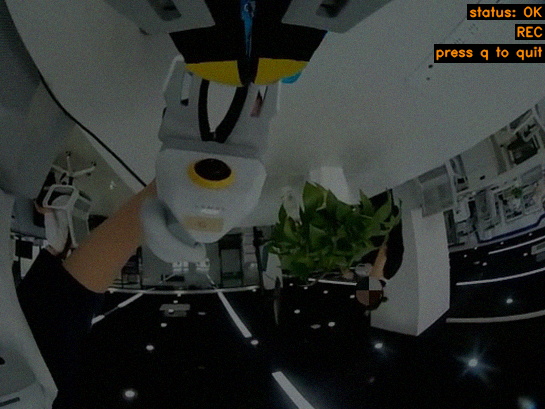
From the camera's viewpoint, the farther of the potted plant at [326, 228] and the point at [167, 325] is the point at [167, 325].
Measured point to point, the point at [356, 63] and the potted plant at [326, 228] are 0.4m apart.
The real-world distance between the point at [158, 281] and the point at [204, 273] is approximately 1.2m.
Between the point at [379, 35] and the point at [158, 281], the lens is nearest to the point at [379, 35].
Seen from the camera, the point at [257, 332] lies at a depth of 3.9m.
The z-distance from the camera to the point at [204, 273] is 5.2m.
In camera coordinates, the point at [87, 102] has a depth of 0.2m.
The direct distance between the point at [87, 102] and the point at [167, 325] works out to 5.2m.
